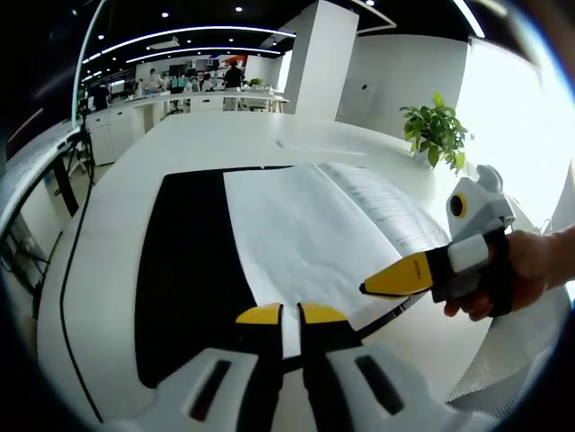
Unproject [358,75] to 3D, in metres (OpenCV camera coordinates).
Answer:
(1.253, -2.590, 2.607)

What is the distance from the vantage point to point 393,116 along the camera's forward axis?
2280mm

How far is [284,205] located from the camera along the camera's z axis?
26.1 centimetres

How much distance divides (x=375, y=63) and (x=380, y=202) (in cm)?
348.5

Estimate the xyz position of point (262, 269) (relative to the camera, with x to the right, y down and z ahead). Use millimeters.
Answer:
(-26, 52, 177)

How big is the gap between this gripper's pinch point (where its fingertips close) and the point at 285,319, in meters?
0.037

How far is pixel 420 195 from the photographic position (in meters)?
0.404

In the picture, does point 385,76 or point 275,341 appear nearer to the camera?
point 275,341

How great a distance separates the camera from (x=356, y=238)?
8.92 inches

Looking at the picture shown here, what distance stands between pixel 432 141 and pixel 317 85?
2392mm

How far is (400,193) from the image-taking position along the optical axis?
364 millimetres

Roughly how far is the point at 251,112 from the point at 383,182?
2.600 feet

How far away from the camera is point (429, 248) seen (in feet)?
0.746

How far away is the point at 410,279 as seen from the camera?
10.6 centimetres

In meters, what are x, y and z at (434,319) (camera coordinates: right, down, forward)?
(0.166, 0.118, 0.145)

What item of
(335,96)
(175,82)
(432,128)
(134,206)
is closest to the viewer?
(134,206)

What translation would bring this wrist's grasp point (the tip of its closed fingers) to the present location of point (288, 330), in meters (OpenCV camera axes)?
(-0.004, 0.033, 0.017)

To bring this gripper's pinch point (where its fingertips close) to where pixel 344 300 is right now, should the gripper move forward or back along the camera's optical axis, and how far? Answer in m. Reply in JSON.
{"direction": "forward", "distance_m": 0.045}

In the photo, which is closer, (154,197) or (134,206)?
(134,206)

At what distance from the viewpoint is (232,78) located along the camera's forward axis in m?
3.381

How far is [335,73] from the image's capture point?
7.450 ft

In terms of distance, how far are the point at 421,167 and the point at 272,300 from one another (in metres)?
0.835

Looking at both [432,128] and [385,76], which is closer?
[432,128]

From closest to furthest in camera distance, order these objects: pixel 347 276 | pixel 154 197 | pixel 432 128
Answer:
pixel 347 276, pixel 154 197, pixel 432 128

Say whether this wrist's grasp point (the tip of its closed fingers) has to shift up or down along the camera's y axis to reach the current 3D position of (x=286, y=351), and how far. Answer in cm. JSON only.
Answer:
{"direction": "down", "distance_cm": 4.5}

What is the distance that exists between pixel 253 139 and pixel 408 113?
0.798m

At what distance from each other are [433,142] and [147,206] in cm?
97.8
